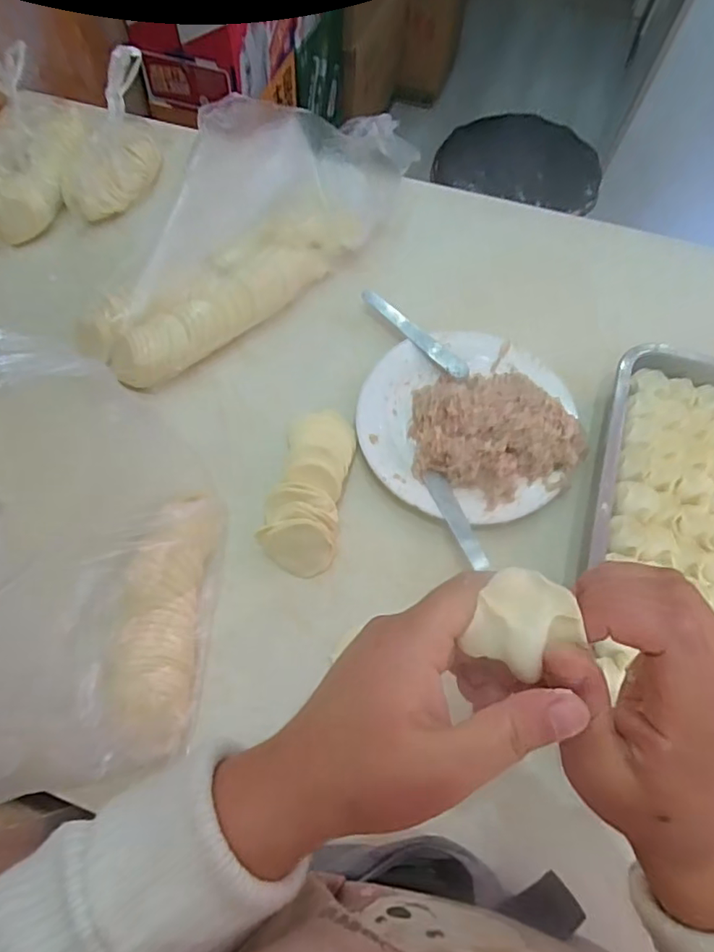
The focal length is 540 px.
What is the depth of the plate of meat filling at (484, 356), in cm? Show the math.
Opposite edges: (355, 416), (577, 416)
Real span ≈ 23.0 cm
Apparent span = 577 - 355 = 222 px
Distance from the camera = focal length × real span / apparent span = 540 × 23.0 / 222 = 55.9 cm
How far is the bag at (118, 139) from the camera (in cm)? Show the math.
Opposite edges: (139, 50), (74, 213)
Real span ≈ 22.2 cm
Apparent span = √((139 - 74)² + (213 - 50)²) = 175 px
Distance from the camera = focal length × real span / apparent span = 540 × 22.2 / 175 = 68.5 cm
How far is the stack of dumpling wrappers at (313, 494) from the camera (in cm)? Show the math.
Opposite edges: (333, 411), (288, 573)
Real span ≈ 16.4 cm
Apparent span = √((333 - 288)² + (573 - 411)²) = 168 px
Distance from the camera = focal length × real span / apparent span = 540 × 16.4 / 168 = 52.7 cm
